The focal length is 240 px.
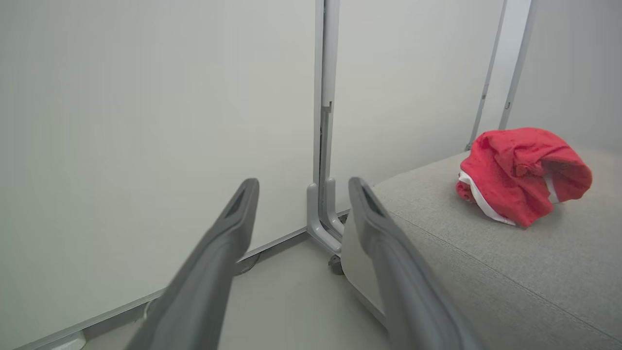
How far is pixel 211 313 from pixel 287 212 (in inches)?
28.34

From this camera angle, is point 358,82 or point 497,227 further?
point 358,82

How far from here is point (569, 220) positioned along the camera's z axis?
0.372m

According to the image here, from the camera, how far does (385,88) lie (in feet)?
2.761

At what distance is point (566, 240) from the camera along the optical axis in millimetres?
334

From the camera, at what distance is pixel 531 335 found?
0.906ft

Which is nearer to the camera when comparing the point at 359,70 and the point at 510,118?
the point at 359,70

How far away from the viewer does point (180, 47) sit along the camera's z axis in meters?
0.466

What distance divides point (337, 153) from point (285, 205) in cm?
24.9

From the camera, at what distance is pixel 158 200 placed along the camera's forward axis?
1.741 feet

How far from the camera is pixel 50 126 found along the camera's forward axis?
0.387 meters

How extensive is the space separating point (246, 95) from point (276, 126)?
0.379 ft

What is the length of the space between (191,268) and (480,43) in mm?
1485

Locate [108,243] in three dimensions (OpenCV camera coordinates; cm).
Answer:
(-43.9, 16.5, 49.7)

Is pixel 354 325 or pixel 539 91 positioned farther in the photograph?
pixel 539 91

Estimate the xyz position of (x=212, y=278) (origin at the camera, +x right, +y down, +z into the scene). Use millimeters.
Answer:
(-27, 30, 64)

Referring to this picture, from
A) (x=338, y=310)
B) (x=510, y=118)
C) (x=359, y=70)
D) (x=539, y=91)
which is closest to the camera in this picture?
(x=338, y=310)

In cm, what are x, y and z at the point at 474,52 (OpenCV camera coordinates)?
(77.1, -54.5, 110.1)

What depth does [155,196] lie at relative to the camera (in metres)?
0.524

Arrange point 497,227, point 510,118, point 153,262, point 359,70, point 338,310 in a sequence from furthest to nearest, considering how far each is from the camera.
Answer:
point 510,118 > point 359,70 > point 338,310 > point 153,262 > point 497,227

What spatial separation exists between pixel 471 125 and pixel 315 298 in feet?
4.227

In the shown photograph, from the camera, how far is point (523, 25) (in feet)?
3.611

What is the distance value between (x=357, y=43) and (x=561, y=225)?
635 mm
